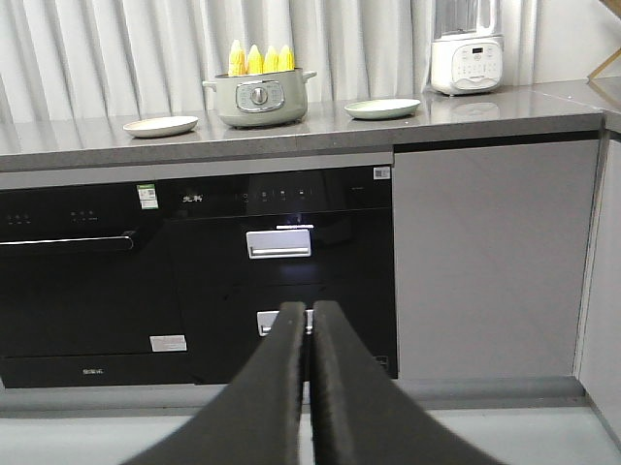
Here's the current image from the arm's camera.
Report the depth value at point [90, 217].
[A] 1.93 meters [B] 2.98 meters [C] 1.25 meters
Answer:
C
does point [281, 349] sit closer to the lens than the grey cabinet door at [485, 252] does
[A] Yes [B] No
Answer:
A
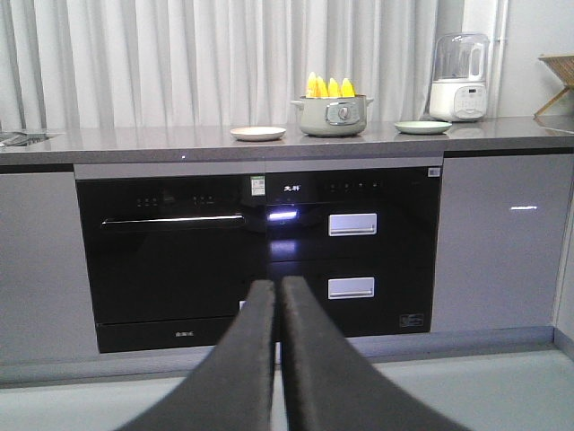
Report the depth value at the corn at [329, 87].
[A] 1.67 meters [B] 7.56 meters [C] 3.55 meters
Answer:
A
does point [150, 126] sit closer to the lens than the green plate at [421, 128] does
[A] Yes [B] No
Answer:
B
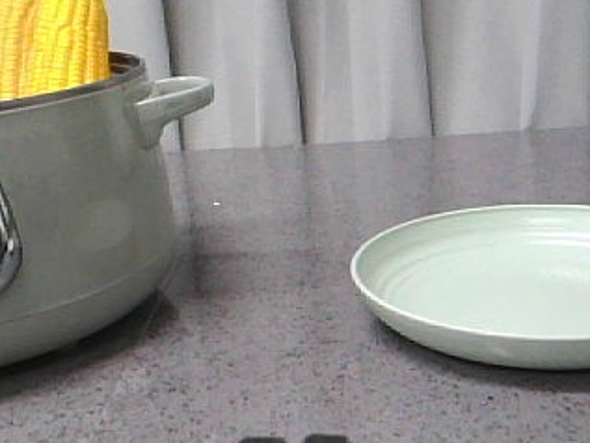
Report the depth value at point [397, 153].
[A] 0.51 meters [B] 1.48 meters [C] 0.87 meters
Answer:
C
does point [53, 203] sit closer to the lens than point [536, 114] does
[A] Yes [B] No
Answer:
A
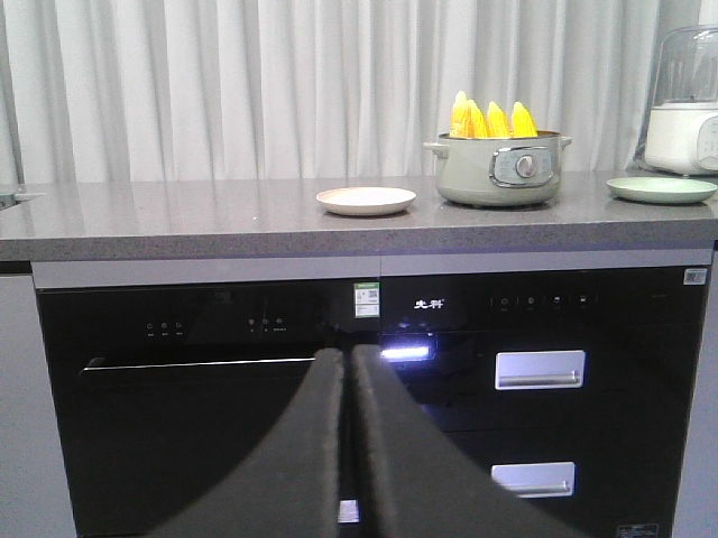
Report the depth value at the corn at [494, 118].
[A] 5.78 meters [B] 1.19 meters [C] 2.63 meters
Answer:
B
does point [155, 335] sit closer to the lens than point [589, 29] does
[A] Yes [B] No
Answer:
A
